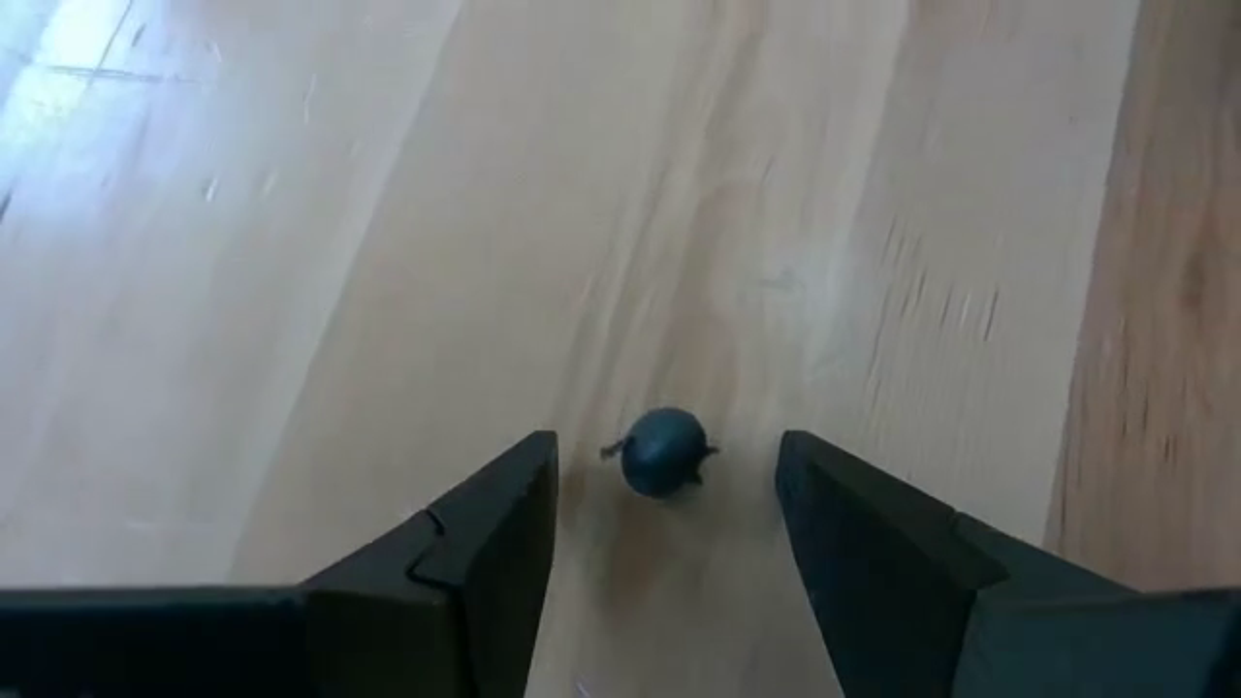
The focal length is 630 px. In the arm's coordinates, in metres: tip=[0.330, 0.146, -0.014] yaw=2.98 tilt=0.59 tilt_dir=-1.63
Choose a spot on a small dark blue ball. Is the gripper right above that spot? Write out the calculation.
Small dark blue ball: pixel (662, 448)
Where the gripper would land: (683, 464)
Offset right in the picture: about -0.003 m
Offset up in the picture: about 0.001 m
Picture right, in the arm's axes = (cos(yaw), sin(yaw)) = (cos(2.98), sin(2.98)) = (-0.987, 0.161)
Picture up, in the arm's axes = (-sin(yaw), cos(yaw)) = (-0.161, -0.987)
Move = offset right * picture right + offset up * picture up = -0.003 * (-0.987, 0.161) + 0.001 * (-0.161, -0.987) = (0.003, -0.001) m
Goal = tip + move = (0.330, 0.146) + (0.003, -0.001) = (0.333, 0.145) m
Length of the move = sqrt(0.003^2 + (-0.001)^2) = 0.003 m
Lined up (within 0.02 m)? 0.003 < 0.02, so yes
